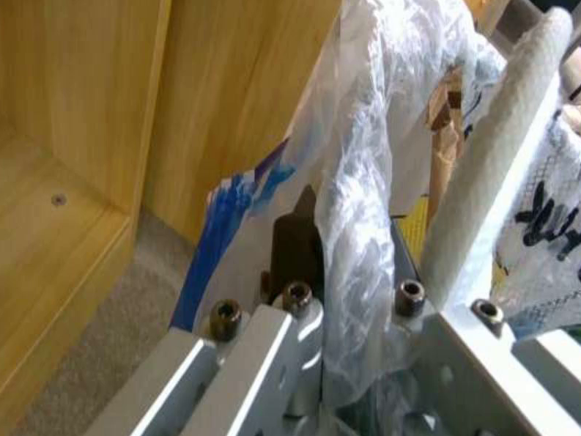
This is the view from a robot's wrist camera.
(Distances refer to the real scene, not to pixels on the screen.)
Q: distance between pixel (58, 247) and pixel (34, 118)? No need to be exact.
Answer:
approx. 12 centimetres
depth from camera for pixel (252, 50)
No need to be exact.
Answer:
approx. 37 centimetres
What depth would a depth sensor at the camera report for pixel (218, 152)? No need to be exact.
Answer:
approx. 46 centimetres
So how far away from us is pixel (188, 91) in this picture? No need to be exact.
Answer:
approx. 42 centimetres
What's the distance between pixel (210, 2) and pixel (252, 50)? No need to be exact.
Answer:
approx. 6 centimetres
How far away does pixel (73, 281) sit from the point where this was shot? No need to be exact.
Answer:
approx. 39 centimetres
the depth at pixel (210, 2)? No need to be exact.
Answer:
approx. 37 centimetres
What's the straight distance from pixel (218, 152) over to pixel (73, 281)? No need to be exact.
Answer:
approx. 20 centimetres
